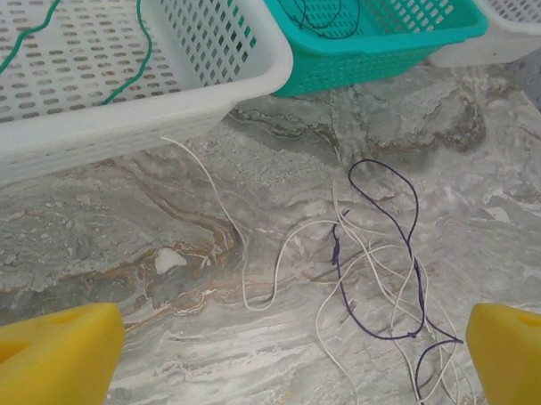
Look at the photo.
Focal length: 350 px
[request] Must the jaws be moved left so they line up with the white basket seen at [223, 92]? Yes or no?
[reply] Yes
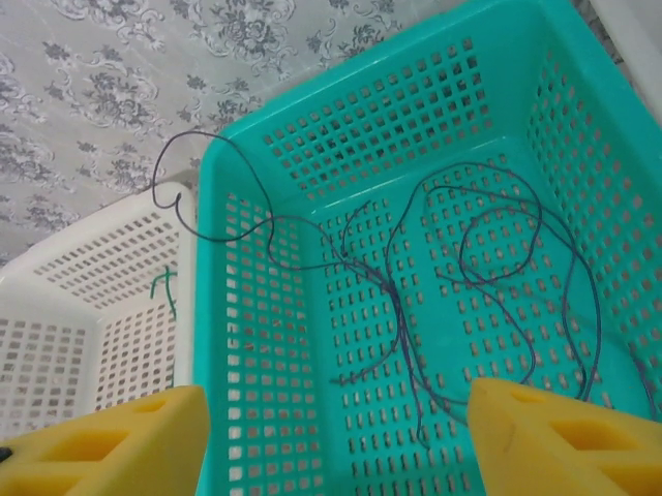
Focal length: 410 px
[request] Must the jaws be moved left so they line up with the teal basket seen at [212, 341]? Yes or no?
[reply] Yes
